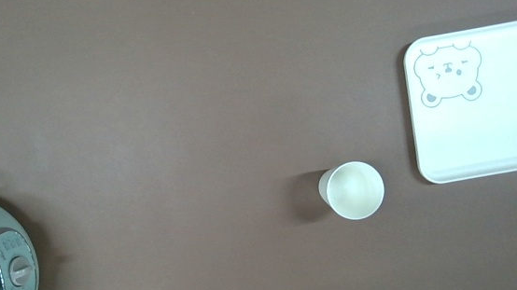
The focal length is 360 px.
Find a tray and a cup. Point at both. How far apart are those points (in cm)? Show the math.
Tray: at (459, 73), depth ≈ 54.6 cm
Cup: at (352, 187), depth ≈ 55.6 cm
Gap in the image plane ≈ 23.8 cm
Depth gap = 55.6 − 54.6 = 1.0 cm
Straight-line distance = √(gap in the image plane² + depth gap²) = √(23.8² + 1.0²) = 23.8 cm
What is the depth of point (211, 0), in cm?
54.4
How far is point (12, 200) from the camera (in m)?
0.567
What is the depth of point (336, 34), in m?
0.546
